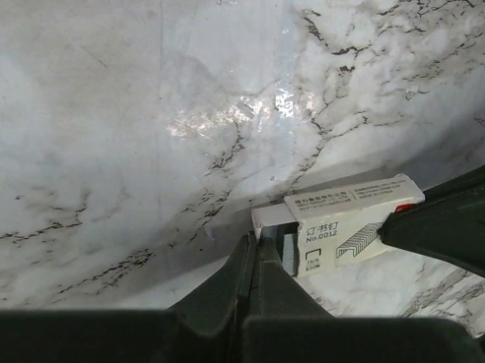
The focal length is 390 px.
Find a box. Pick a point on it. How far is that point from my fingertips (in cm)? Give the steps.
Where the fingertips would meet: at (257, 245), depth ≈ 14.9 cm
Box: at (326, 228), depth ≈ 14.8 cm
Ahead = object depth - fingertip depth = 14.8 - 14.9 = -0.1 cm
Right of the fingertips ≈ 2.7 cm
Down from the fingertips ≈ -0.6 cm
Total distance = sqrt(ahead^2 + right^2 + down^2) = sqrt((-0.1)^2 + 2.7^2 + (-0.6)^2) = 2.8 cm
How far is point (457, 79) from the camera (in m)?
0.174
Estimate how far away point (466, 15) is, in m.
0.160
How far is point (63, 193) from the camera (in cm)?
11.4
